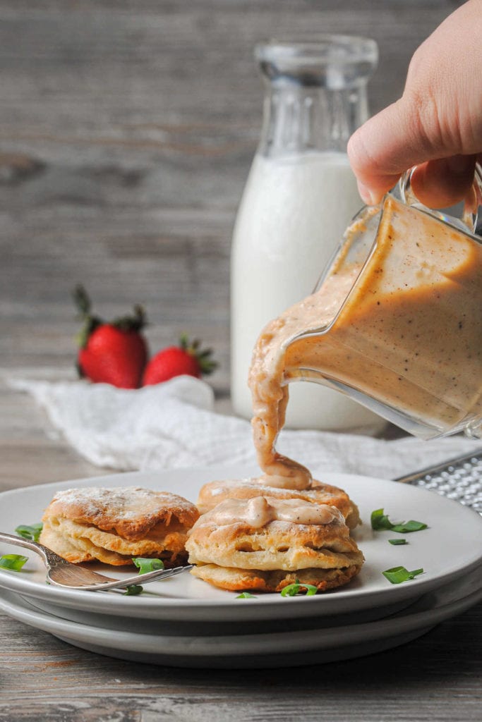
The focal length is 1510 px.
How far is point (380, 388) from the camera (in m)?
0.507
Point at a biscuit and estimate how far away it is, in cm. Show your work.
Pixel: (272, 544)
Endpoints: (187, 543), (360, 551)
Size in the image = √((360 - 187)² + (551 - 543)²) = 173 px
Real size ≈ 5.5 cm
Distance = focal length · real size / size in the image = 1510 · 5.5 / 173 = 48.0 cm
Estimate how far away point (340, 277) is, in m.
0.539
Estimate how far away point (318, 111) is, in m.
0.721
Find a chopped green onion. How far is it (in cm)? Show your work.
Pixel: (389, 527)
Endpoints: (370, 519), (425, 529)
Size in the image = √((425 - 370)² + (529 - 519)²) = 56 px
Real size ≈ 2.0 cm
Distance = focal length · real size / size in the image = 1510 · 2.0 / 56 = 53.9 cm
